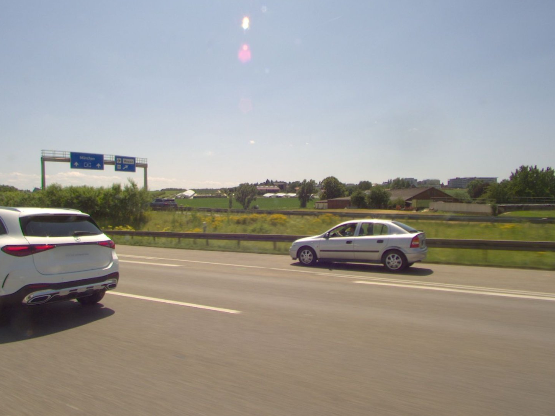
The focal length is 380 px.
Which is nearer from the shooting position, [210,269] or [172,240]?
[210,269]

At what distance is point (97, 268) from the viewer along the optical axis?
14.2 feet

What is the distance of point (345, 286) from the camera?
8.67m

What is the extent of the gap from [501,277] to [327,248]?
178 inches

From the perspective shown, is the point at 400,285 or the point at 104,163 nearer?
the point at 400,285

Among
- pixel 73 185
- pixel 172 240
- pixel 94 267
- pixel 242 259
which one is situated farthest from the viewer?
pixel 73 185

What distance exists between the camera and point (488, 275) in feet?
34.8

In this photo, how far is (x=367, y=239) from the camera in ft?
36.1

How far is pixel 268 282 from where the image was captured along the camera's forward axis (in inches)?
351

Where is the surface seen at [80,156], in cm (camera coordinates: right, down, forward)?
(-3106, -787, 5678)

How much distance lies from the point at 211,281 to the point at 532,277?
26.9 feet

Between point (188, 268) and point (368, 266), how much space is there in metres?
5.68

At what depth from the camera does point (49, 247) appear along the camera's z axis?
4224 millimetres

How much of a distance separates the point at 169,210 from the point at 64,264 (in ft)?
104

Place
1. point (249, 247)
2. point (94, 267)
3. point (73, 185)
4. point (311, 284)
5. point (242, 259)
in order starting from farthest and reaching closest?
point (73, 185), point (249, 247), point (242, 259), point (311, 284), point (94, 267)

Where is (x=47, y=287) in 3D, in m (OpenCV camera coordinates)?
(-2.65, 0.89, 4.10)

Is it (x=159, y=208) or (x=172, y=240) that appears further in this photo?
(x=159, y=208)

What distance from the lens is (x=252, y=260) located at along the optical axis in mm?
13607

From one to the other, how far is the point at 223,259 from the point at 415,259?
21.5 ft

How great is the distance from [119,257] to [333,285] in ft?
17.4

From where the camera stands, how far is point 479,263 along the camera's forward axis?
12.6 meters

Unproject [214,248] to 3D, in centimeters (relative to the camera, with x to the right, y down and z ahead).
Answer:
(-302, 185, 1768)

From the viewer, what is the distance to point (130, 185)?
32518mm
